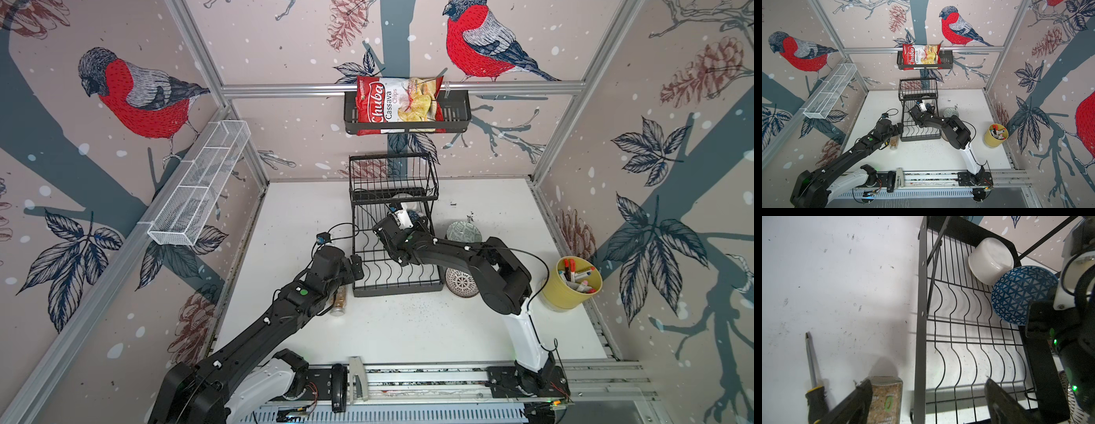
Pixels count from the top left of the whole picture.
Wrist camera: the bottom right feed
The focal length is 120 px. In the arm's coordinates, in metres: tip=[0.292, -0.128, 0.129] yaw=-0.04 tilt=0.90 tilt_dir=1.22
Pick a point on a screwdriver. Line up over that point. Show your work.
Screwdriver: at (810, 360)
Where the gripper would land: (901, 375)
Gap right in the image ≈ -0.127 m
Gap up in the image ≈ 0.023 m
Image right, in the arm's axes = (cos(yaw), sin(yaw)) = (cos(-0.04), sin(-0.04)) = (0.999, -0.040)
Image up, in the arm's axes = (-sin(yaw), cos(yaw)) = (0.040, 0.999)
Move = gap right × image right + gap up × image up = -0.127 × (0.999, -0.040) + 0.023 × (0.040, 0.999) = (-0.126, 0.028) m
Goal = tip + move = (0.292, -0.128) + (-0.126, 0.028) = (0.166, -0.100) m
Distance to move = √((-0.126)² + 0.028²) = 0.129 m
Lined up to begin with (within 0.02 m)? 0.129 ≥ 0.02, so no
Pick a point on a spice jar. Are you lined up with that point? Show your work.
Spice jar: at (886, 397)
Where the gripper would land: (901, 375)
Gap right in the image ≈ -0.025 m
Gap up in the image ≈ -0.019 m
Image right, in the arm's axes = (cos(yaw), sin(yaw)) = (cos(-0.04), sin(-0.04)) = (0.999, -0.040)
Image up, in the arm's axes = (-sin(yaw), cos(yaw)) = (0.040, 0.999)
Move = gap right × image right + gap up × image up = -0.025 × (0.999, -0.040) + (-0.019) × (0.040, 0.999) = (-0.026, -0.018) m
Goal = tip + move = (0.292, -0.128) + (-0.026, -0.018) = (0.266, -0.146) m
Distance to move = √((-0.026)² + (-0.018)²) = 0.032 m
Lined up (within 0.02 m)? 0.032 ≥ 0.02, so no
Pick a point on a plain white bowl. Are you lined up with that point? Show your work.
Plain white bowl: at (989, 260)
Where the gripper would land: (901, 375)
Gap right in the image ≈ 0.169 m
Gap up in the image ≈ 0.223 m
Image right, in the arm's axes = (cos(yaw), sin(yaw)) = (cos(-0.04), sin(-0.04)) = (0.999, -0.040)
Image up, in the arm's axes = (-sin(yaw), cos(yaw)) = (0.040, 0.999)
Move = gap right × image right + gap up × image up = 0.169 × (0.999, -0.040) + 0.223 × (0.040, 0.999) = (0.178, 0.216) m
Goal = tip + move = (0.292, -0.128) + (0.178, 0.216) = (0.470, 0.088) m
Distance to move = √(0.178² + 0.216²) = 0.280 m
Lined up (within 0.02 m)? 0.280 ≥ 0.02, so no
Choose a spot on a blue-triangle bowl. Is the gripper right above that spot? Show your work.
Blue-triangle bowl: at (1019, 295)
Where the gripper would land: (901, 375)
Gap right in the image ≈ 0.217 m
Gap up in the image ≈ 0.140 m
Image right, in the arm's axes = (cos(yaw), sin(yaw)) = (cos(-0.04), sin(-0.04)) = (0.999, -0.040)
Image up, in the arm's axes = (-sin(yaw), cos(yaw)) = (0.040, 0.999)
Move = gap right × image right + gap up × image up = 0.217 × (0.999, -0.040) + 0.140 × (0.040, 0.999) = (0.222, 0.131) m
Goal = tip + move = (0.292, -0.128) + (0.222, 0.131) = (0.514, 0.003) m
Distance to move = √(0.222² + 0.131²) = 0.258 m
Lined up (within 0.02 m)? 0.258 ≥ 0.02, so no
